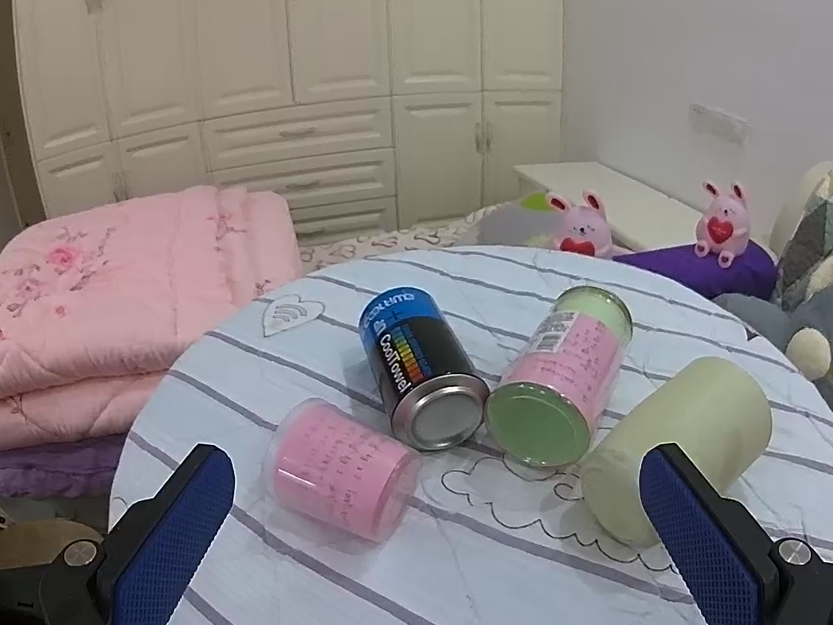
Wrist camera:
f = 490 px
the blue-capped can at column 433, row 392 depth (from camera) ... 28.7 cm
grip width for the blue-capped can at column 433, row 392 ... 5.9 cm
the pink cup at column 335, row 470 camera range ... 23.4 cm
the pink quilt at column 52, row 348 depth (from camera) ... 66.2 cm
